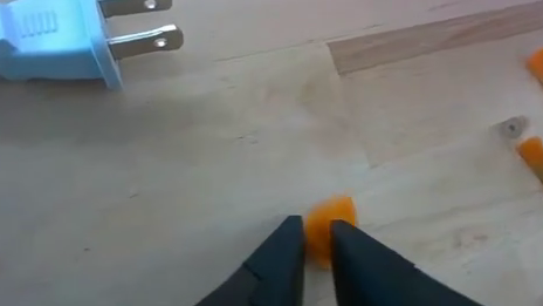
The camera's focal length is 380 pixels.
the tabletop located at x=139, y=188 camera depth: 3.9 inches.
pixel x=479, y=41 depth value: 5.8 inches.
lens-to-pixel x=270, y=69 distance: 4.6 inches.
depth of pixel x=356, y=162: 4.7 inches.
pixel x=110, y=278–the tabletop located at x=139, y=188 distance: 0.9 inches.
Euclidean distance pixel x=425, y=2 to pixel x=480, y=243: 3.6 inches.
